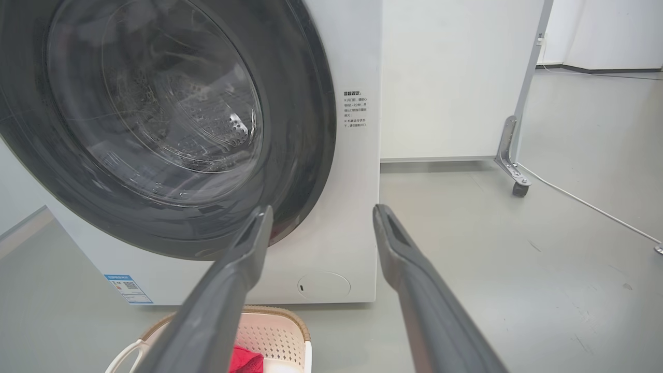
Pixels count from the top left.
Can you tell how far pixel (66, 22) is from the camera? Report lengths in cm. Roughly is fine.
approx. 28 cm
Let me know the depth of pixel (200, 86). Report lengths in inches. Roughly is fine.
approx. 14 in
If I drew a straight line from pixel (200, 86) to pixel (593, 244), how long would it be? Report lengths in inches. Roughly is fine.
approx. 39 in
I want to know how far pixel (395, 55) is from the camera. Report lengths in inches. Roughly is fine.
approx. 30 in
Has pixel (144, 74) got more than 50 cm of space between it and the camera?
no
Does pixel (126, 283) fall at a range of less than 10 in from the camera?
no
